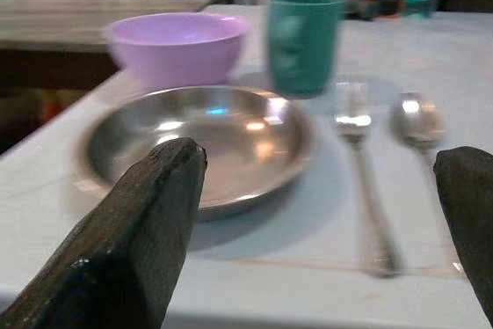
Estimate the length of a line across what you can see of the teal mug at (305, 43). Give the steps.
Physical size: about 6.7 cm
Edge pixels: (267, 40), (335, 47)
Apparent size = sqrt((335 - 267)^2 + (47 - 40)^2) = 68 px
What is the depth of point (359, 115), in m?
0.32
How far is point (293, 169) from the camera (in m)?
0.21
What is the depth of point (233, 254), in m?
0.19
